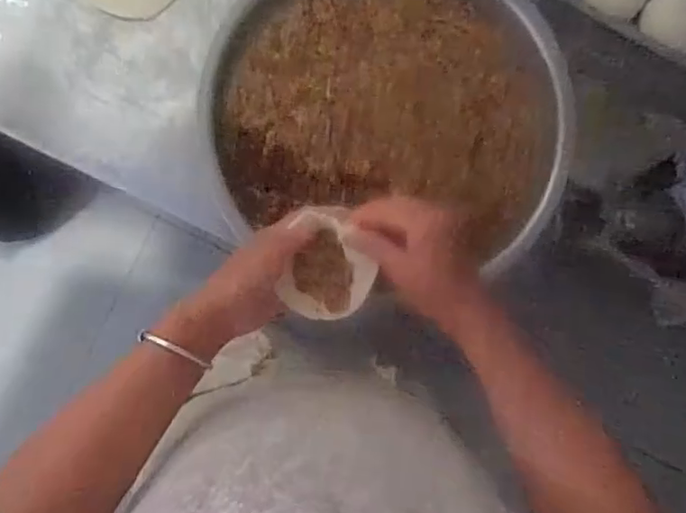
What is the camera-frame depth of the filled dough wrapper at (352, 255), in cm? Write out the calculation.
Opposite edges: (328, 206), (328, 321)
Physical size parallel to the image plane ≈ 10.1 cm
Size in the image = 321 - 206 = 115 px
Focal length ≈ 570 px
Depth = focal length * physical size / size in the image = 570 * 10.1 / 115 = 50.1 cm
